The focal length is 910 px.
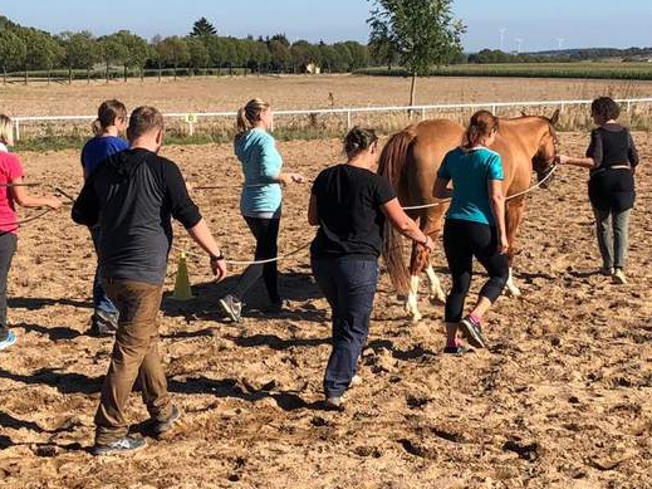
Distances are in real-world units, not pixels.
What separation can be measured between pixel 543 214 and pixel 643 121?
13.4 metres

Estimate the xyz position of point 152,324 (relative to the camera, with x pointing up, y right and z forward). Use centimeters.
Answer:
(-45, -96, 507)

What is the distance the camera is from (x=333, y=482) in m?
4.72

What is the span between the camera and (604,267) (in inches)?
367

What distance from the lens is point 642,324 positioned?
7531 millimetres

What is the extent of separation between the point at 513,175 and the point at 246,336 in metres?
3.03

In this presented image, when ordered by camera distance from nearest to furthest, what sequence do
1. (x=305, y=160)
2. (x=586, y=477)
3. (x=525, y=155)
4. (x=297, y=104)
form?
(x=586, y=477), (x=525, y=155), (x=305, y=160), (x=297, y=104)

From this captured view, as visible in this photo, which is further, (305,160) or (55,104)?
(55,104)

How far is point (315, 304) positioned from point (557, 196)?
7096 mm

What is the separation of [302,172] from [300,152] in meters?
3.76

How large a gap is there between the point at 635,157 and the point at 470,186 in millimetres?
3300

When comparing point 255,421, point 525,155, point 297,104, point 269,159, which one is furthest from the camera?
point 297,104

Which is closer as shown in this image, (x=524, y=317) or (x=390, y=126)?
(x=524, y=317)

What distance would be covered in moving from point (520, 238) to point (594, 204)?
2.23 meters

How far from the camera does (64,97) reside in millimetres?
66322

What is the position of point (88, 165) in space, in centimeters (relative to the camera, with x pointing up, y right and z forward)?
(60, -180, 698)

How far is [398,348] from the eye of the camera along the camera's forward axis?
279 inches

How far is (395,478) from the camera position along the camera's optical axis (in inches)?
187

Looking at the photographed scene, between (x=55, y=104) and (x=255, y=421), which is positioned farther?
(x=55, y=104)

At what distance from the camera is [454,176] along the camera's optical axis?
6.64 meters

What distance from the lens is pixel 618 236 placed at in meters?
9.00

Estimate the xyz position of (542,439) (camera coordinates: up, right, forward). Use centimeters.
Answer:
(-113, 126, 525)

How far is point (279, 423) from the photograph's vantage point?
18.4 feet
